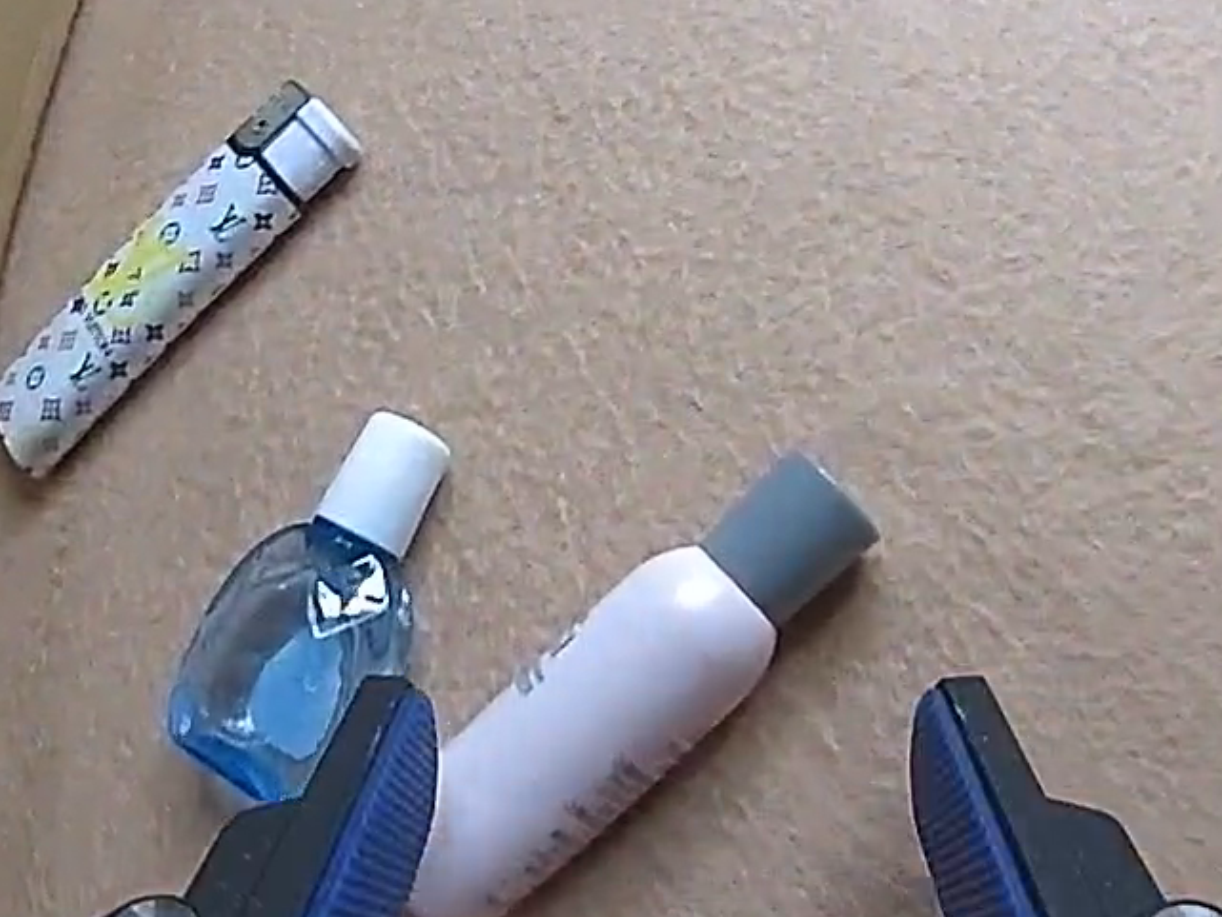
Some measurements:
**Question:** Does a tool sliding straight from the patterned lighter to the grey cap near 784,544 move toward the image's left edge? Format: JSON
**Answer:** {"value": "no"}

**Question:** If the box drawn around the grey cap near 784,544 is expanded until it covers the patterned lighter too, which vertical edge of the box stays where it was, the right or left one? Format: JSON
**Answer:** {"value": "right"}

